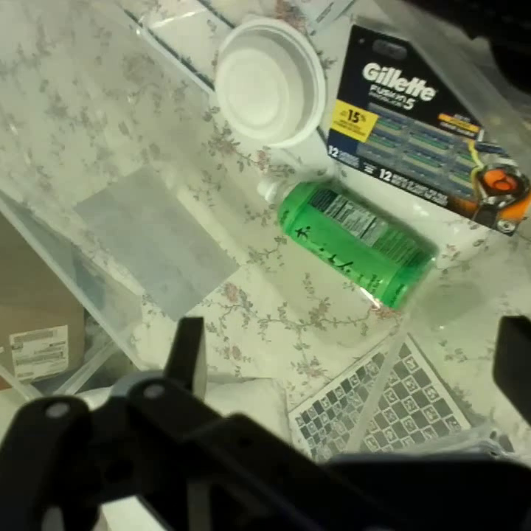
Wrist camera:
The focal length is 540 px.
Which side of the image would the green bottle move toward on its way to the white bowl at 268,84, the left or the right? Left.
To bring the white bowl at 268,84 to the black Gillette pack, should the robot move it toward the left or the right side of the image? Right.
Is the green bottle too wide for fingers limited to a 3 cm opening? Yes.
In this photo, which way must the white bowl at 268,84 travel vertically to reach the green bottle: up or down? Down.
in the picture, is the black Gillette pack down or up relative to the green bottle? Up.
